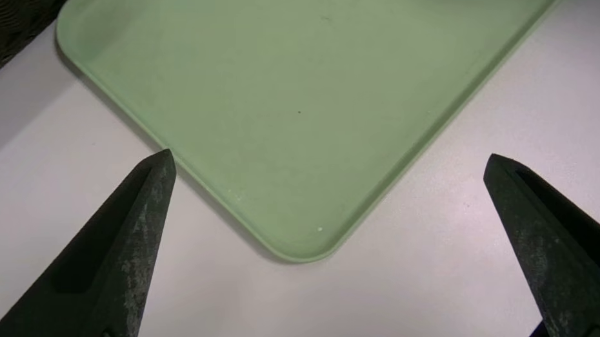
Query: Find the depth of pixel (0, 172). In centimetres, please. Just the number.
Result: 29.6
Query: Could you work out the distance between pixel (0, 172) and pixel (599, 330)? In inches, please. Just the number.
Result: 13.8
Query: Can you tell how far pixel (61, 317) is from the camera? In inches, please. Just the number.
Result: 2.7
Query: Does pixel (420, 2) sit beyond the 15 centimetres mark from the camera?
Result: Yep
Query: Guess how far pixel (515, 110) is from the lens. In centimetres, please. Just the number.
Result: 31.9
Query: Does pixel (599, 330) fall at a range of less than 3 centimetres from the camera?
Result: Nope
